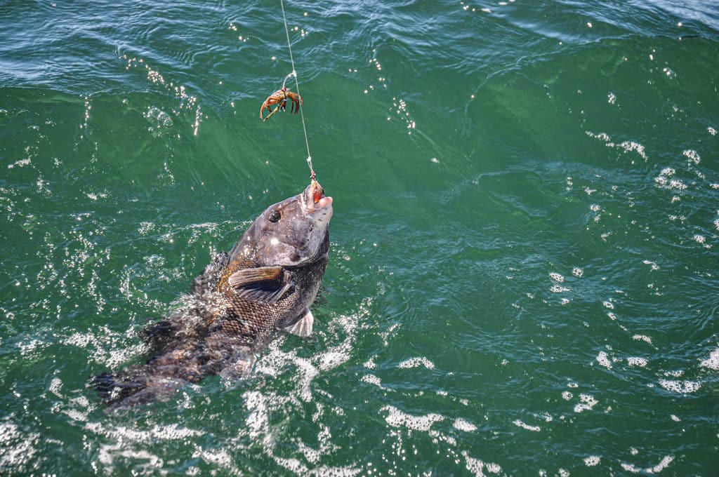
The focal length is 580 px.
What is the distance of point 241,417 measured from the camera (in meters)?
5.71

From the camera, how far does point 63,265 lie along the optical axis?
6.91m

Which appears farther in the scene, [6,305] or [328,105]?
[328,105]

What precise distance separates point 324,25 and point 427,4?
7.98 ft

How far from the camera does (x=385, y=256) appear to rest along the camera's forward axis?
25.0 ft

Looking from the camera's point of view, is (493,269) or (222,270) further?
(493,269)

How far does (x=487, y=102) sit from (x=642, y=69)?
3.37 meters

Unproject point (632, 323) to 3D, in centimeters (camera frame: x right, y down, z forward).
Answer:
(332, 104, 699)

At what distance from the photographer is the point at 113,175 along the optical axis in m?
8.36

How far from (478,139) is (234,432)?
246 inches

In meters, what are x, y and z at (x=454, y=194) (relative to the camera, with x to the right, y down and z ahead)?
(1.45, -0.67, 8.77)

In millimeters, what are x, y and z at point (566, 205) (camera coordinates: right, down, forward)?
(3081, -495, 8547)

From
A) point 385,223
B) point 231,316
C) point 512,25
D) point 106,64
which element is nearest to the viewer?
point 231,316

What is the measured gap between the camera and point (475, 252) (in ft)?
25.7

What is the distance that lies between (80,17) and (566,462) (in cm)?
1095

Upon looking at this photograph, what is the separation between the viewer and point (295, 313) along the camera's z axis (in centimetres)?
610

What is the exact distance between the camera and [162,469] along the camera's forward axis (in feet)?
17.1

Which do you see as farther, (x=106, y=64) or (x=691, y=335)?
(x=106, y=64)

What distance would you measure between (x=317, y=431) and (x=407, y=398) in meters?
1.01

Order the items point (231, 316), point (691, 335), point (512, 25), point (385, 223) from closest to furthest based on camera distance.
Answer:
1. point (231, 316)
2. point (691, 335)
3. point (385, 223)
4. point (512, 25)

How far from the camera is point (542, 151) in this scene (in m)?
9.50

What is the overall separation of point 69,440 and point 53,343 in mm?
1261

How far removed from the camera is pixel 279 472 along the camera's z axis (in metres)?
5.30
